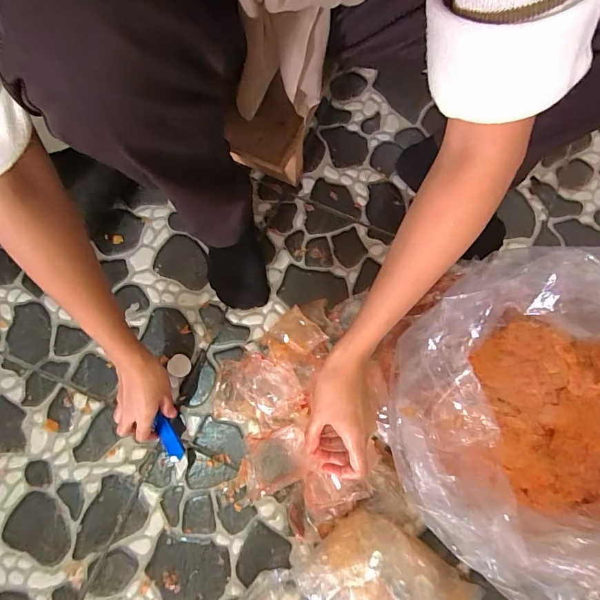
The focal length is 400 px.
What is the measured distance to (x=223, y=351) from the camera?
57.6 centimetres

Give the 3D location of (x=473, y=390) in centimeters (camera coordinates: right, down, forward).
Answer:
(18.7, 9.7, 42.7)

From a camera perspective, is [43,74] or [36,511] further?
[36,511]

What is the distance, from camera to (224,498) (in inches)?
20.79

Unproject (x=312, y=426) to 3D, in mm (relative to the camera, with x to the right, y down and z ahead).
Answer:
(12, 127, 400)

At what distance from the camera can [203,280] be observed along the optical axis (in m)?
0.59

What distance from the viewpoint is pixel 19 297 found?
1.882ft

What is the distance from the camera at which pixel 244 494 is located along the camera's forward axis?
20.77 inches

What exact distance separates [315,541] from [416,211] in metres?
0.43

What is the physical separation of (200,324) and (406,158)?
39.0 centimetres

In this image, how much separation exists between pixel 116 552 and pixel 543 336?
1.942ft

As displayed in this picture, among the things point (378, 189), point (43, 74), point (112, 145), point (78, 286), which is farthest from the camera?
point (378, 189)

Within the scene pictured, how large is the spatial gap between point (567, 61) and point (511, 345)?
1.027 ft

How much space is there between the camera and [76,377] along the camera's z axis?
1.828 feet

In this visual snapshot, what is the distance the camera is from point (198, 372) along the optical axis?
1.869ft

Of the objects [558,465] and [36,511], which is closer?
[558,465]

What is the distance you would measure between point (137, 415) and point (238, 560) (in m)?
0.23

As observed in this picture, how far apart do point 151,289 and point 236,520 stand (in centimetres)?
34.2

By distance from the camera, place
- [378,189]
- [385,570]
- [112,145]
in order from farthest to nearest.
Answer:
1. [378,189]
2. [385,570]
3. [112,145]

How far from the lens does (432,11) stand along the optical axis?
0.766 feet

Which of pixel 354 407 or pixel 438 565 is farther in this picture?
pixel 438 565

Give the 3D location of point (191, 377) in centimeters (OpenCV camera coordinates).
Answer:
(-15.5, 11.1, 56.7)

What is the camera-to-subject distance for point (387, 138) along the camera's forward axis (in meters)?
0.64
